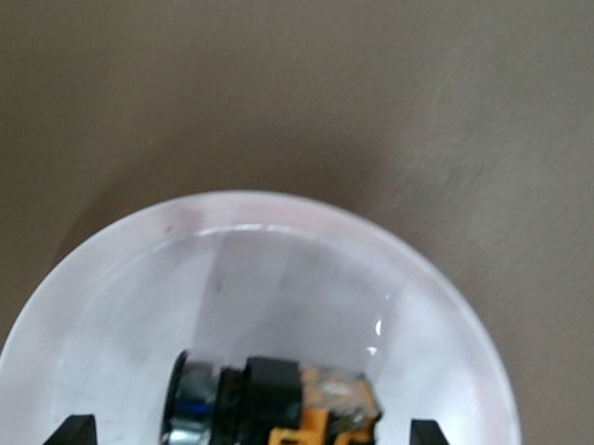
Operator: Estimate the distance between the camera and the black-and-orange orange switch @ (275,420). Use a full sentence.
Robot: Relative to the camera, the black-and-orange orange switch @ (275,420) sits at a depth of 162 mm.
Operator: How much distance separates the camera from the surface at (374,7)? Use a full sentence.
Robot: Relative to the camera, the surface at (374,7) sits at a depth of 187 mm.
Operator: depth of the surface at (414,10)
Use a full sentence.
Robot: The surface at (414,10) has a depth from the camera of 186 mm.
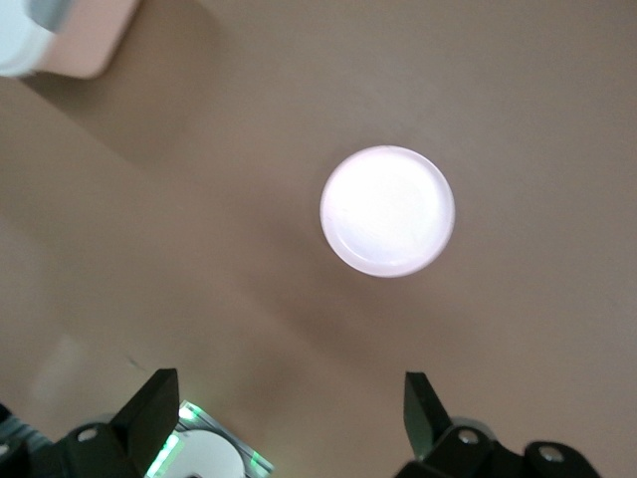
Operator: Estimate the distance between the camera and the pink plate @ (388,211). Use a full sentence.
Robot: Relative to the camera, the pink plate @ (388,211) sits at a depth of 563 mm.
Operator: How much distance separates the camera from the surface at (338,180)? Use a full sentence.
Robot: Relative to the camera, the surface at (338,180) sits at a depth of 562 mm.
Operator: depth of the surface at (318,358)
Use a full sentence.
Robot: The surface at (318,358) has a depth from the camera of 623 mm.
